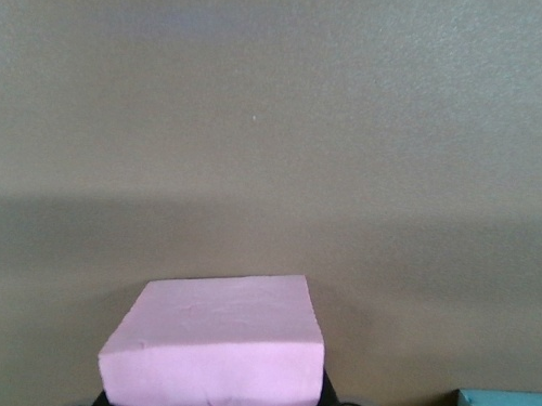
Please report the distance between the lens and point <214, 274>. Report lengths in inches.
6.9 in.
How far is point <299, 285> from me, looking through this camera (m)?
0.161 m.
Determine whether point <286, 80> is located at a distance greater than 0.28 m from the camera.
No.
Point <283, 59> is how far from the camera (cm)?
16.0 cm.
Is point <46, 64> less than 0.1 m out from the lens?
No.
